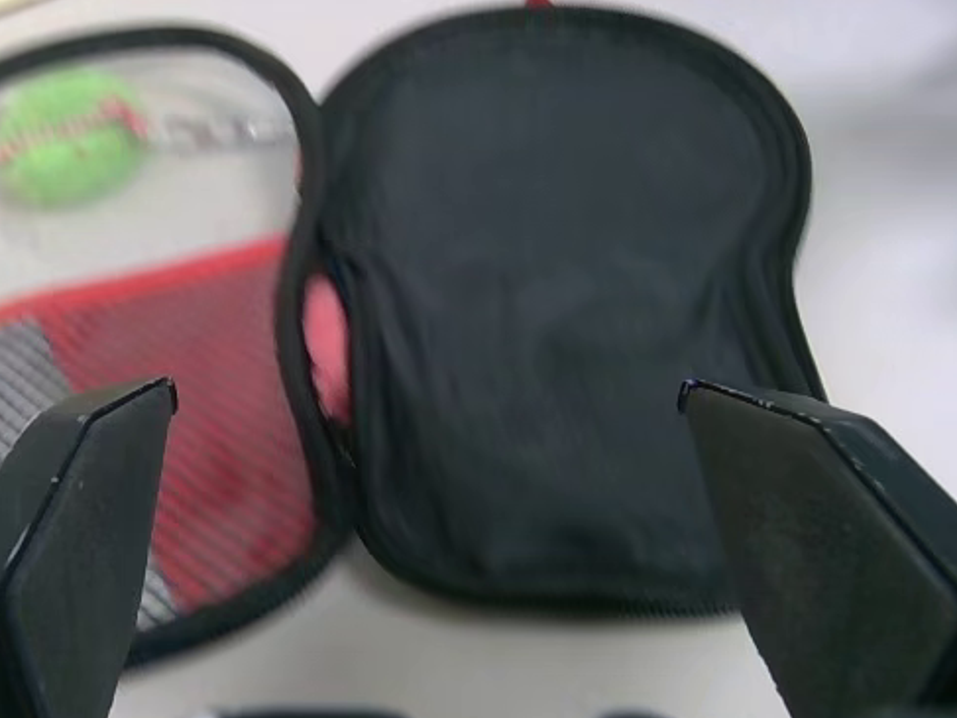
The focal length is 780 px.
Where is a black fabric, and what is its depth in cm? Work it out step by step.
Position in the image: (561, 207)
Opposite edges: (351, 323), (792, 300)
Span in the image = √((792 − 351)² + (323 − 300)²) = 442 px
Actual span ≈ 11.9 cm
Depth = focal length × actual span ÷ span in the image = 780 × 11.9 ÷ 442 = 21.0 cm
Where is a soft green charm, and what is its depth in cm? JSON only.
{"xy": [73, 142], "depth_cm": 27.1}
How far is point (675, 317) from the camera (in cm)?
20.3
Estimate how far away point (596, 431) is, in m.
0.181
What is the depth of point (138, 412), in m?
0.092
